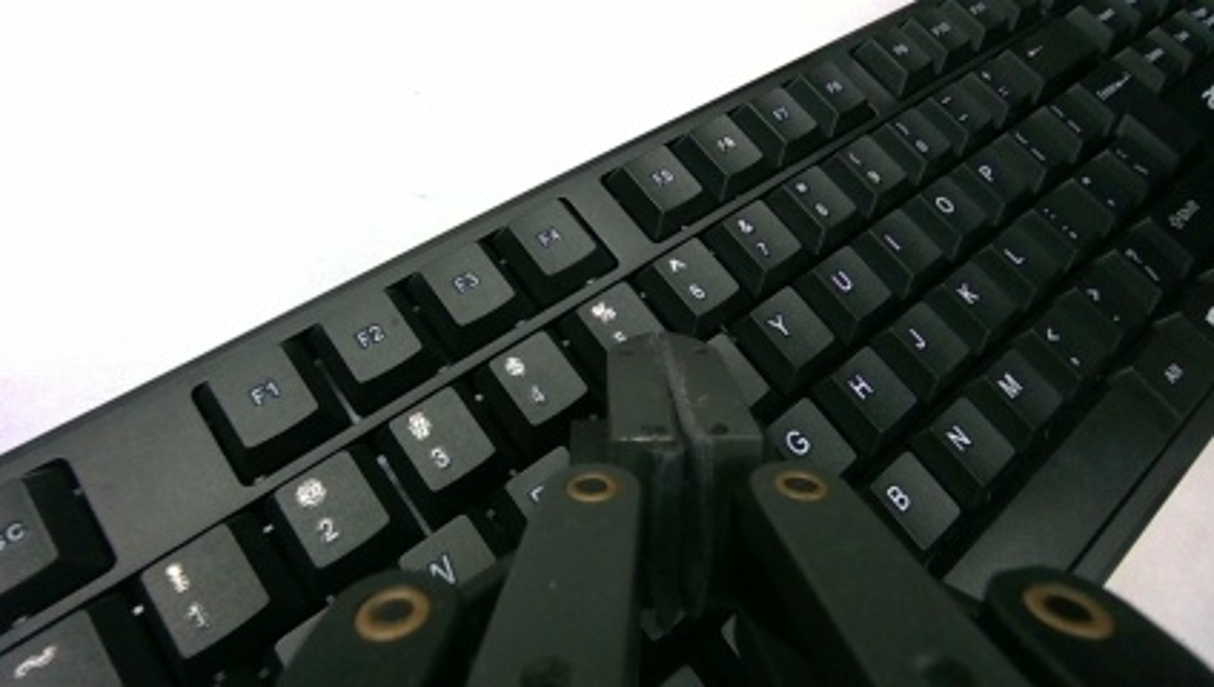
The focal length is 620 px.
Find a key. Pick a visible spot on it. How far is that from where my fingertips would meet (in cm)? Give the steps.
Where the fingertips would meet: pixel (659, 385), depth ≈ 11.4 cm
Key: pixel (270, 407), depth ≈ 9.8 cm
Ahead = object depth - fingertip depth = 9.8 - 11.4 = -1.6 cm
Right of the fingertips ≈ -6.3 cm
Down from the fingertips ≈ 0.3 cm
Distance = √(ahead² + right² + down²) = √((-1.6)² + (-6.3)² + 0.3²) = 6.5 cm
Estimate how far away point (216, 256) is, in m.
0.13
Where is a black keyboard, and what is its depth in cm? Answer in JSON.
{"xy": [911, 221], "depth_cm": 13.9}
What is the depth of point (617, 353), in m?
0.10
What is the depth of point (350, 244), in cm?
13.9
